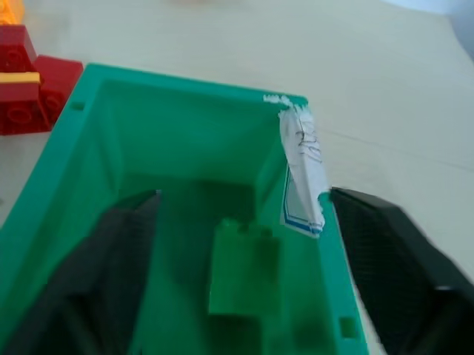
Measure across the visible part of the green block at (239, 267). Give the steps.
Real size ≈ 3.4 cm
Edge pixels: (212, 266), (278, 270)
Size in pixels = √((278 - 212)² + (270 - 266)²) = 66 px
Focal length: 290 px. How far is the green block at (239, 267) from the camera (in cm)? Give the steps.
Depth = focal length · real size / size in pixels = 290 · 3.4 / 66 = 14.9 cm
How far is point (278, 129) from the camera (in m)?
0.172
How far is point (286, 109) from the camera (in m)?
0.161
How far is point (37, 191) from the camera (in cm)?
11.0
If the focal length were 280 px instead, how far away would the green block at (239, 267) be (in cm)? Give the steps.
Depth = focal length · real size / size in pixels = 280 · 3.4 / 66 = 14.4 cm
